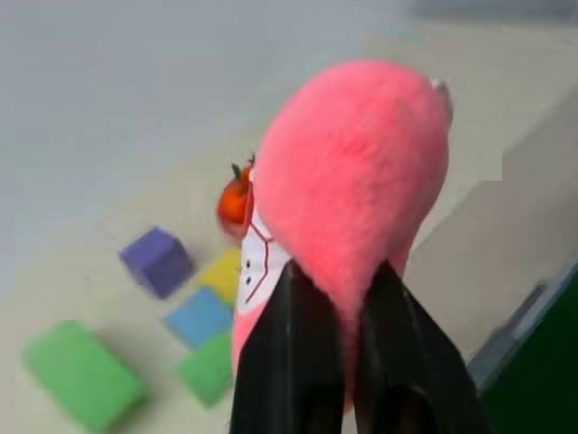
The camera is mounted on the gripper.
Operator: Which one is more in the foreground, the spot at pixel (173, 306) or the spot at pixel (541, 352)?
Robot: That would be the spot at pixel (541, 352).
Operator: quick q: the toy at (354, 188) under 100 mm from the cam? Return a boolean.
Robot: True
